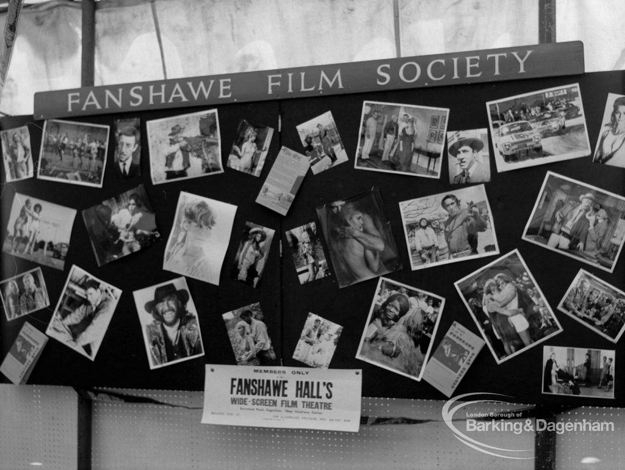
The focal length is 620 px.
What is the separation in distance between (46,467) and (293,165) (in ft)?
4.12

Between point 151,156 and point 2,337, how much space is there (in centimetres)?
78

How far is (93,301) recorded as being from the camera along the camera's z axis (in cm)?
192

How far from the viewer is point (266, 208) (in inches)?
70.5

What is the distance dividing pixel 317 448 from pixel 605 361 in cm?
82

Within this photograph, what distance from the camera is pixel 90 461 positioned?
197cm

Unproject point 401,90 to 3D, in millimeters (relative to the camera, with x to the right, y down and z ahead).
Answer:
(244, -398, 1706)

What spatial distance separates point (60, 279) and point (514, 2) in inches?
62.5

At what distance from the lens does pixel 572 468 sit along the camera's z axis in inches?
65.0

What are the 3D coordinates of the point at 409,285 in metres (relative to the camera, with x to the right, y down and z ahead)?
(0.26, 0.14, 1.69)

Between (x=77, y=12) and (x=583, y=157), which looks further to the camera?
(x=77, y=12)

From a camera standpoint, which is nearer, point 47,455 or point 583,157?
point 583,157

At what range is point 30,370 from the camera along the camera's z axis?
1.97 meters

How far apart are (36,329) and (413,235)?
1.22m

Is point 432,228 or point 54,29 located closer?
point 432,228

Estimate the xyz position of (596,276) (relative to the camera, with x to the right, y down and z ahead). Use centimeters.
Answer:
(72, 11, 157)

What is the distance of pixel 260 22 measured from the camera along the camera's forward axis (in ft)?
6.32

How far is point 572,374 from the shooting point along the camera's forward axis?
5.20 feet

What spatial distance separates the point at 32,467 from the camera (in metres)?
2.00

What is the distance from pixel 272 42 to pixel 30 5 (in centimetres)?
85

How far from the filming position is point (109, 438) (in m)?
1.96
